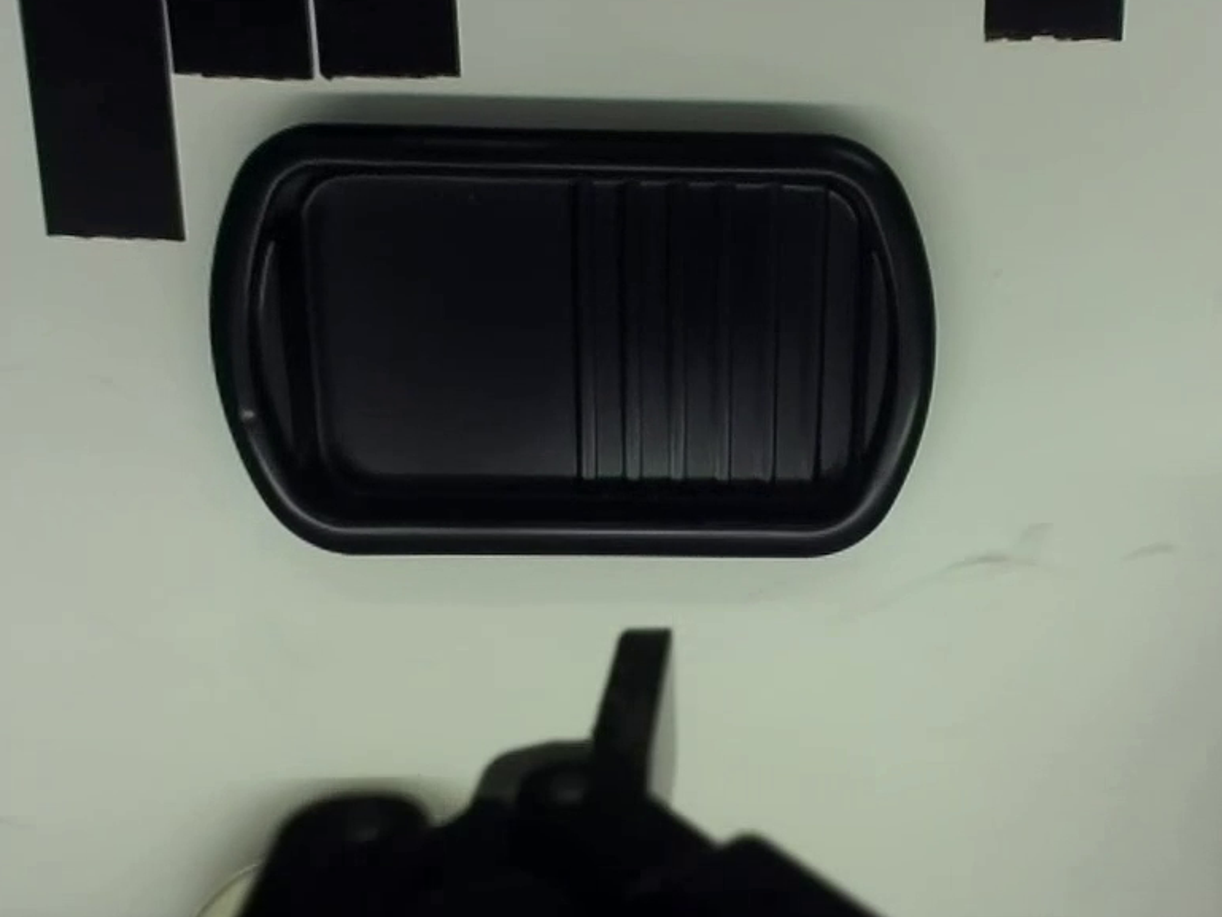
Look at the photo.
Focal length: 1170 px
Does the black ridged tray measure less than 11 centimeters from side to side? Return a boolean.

false

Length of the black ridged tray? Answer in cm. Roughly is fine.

26 centimeters

